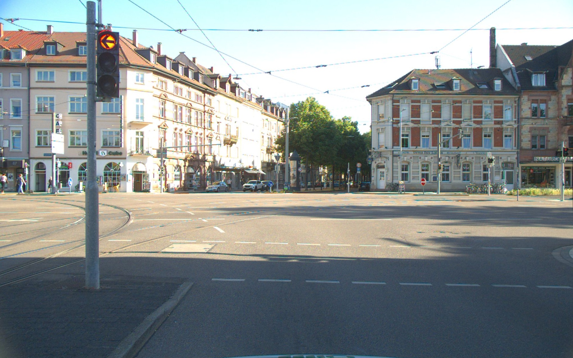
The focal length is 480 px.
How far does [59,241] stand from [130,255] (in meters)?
2.95

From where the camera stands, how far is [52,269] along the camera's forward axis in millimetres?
7471

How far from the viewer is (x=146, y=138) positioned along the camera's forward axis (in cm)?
5836

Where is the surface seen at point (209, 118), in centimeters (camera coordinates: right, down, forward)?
(-1275, -859, 7502)

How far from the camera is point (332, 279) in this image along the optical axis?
7252mm

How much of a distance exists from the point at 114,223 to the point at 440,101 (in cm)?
5027

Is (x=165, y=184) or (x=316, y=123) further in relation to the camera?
(x=316, y=123)

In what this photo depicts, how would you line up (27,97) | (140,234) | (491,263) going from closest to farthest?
(491,263) < (140,234) < (27,97)

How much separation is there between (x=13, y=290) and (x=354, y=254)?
19.2 ft

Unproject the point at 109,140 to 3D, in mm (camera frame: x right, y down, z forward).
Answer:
(-21640, -3977, 57324)

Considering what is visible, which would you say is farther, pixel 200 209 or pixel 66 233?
pixel 200 209

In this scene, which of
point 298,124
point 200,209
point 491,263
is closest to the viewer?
point 491,263

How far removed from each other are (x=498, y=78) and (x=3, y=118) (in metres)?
59.3

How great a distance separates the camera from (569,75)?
57743 millimetres

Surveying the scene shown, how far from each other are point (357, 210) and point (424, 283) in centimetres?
1373

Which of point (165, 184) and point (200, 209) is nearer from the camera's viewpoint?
point (200, 209)

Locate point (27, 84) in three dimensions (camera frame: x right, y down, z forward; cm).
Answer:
(-3120, -1030, 5705)

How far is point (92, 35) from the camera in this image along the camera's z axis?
6.12 meters

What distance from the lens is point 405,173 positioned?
5826 centimetres

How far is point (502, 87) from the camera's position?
5844 cm

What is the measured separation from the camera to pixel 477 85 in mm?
59201

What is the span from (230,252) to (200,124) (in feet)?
213

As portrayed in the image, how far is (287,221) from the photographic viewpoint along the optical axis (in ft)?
51.8
